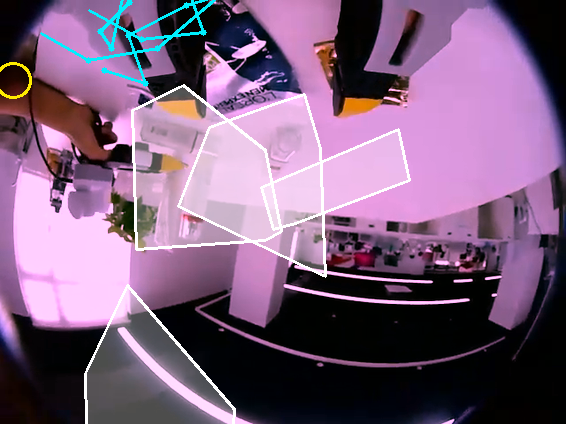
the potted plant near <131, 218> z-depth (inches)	27.7
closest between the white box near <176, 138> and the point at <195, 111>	point at <195, 111>
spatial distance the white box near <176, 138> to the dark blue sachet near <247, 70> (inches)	6.3
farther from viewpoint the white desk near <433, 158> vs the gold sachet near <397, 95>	white desk
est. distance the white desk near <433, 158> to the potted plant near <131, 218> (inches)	41.1
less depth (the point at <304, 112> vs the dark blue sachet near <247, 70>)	dark blue sachet near <247, 70>
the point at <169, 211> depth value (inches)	11.2
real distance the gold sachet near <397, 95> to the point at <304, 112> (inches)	3.6
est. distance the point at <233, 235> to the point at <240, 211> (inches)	21.8
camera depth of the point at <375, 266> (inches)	177.4
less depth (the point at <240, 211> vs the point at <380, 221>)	point at <380, 221>
